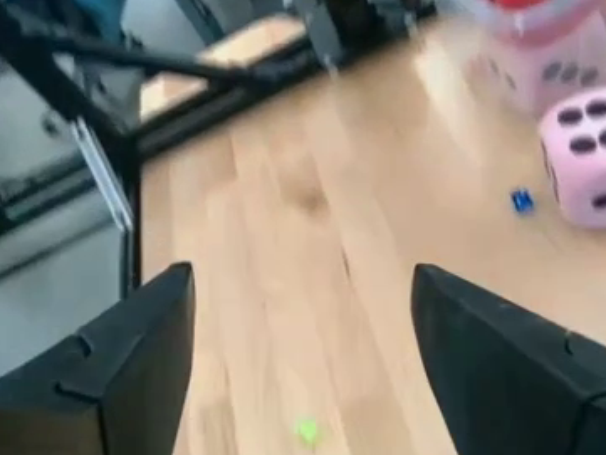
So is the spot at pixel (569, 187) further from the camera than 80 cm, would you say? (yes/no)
No
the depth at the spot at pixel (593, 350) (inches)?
I'd estimate 2.9 in.
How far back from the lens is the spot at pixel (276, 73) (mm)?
Estimated at 690 mm.
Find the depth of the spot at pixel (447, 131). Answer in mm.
560 mm.
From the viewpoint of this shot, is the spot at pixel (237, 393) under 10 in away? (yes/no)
No
